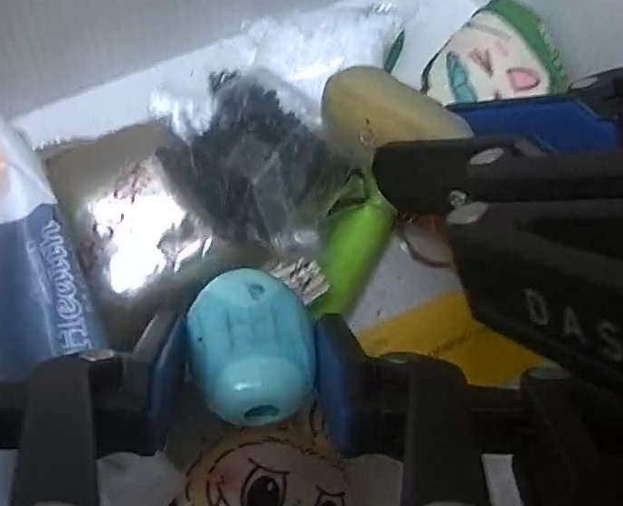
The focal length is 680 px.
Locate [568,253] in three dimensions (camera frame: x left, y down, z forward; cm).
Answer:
(-3.4, 0.1, 8.5)

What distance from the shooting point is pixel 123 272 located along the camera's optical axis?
16.9 cm

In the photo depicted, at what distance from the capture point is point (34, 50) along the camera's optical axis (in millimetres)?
193

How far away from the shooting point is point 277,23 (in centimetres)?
24.5

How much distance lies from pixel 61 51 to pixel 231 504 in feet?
0.48

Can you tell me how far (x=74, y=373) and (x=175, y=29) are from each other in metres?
0.16

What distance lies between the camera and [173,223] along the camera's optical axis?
17.2cm

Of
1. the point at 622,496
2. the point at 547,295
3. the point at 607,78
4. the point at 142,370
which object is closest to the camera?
the point at 622,496

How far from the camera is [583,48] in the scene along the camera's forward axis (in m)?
0.23

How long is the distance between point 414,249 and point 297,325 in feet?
0.26

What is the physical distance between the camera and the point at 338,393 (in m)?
0.12

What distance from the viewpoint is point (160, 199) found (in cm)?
17.2

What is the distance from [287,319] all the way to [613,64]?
15.0 centimetres

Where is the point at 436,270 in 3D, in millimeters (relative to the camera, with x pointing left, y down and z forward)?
(-42, 6, 224)

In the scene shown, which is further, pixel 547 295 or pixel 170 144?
pixel 170 144

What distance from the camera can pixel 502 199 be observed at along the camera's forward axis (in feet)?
0.39

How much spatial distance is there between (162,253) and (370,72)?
0.07m

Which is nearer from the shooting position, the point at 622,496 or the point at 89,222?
the point at 622,496

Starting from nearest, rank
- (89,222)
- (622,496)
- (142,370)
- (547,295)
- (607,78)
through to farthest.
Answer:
(622,496), (547,295), (142,370), (607,78), (89,222)

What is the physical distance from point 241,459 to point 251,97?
0.10 m

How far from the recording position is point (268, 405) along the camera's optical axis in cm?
14.3

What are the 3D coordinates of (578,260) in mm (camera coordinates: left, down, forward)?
(-34, 2, 82)
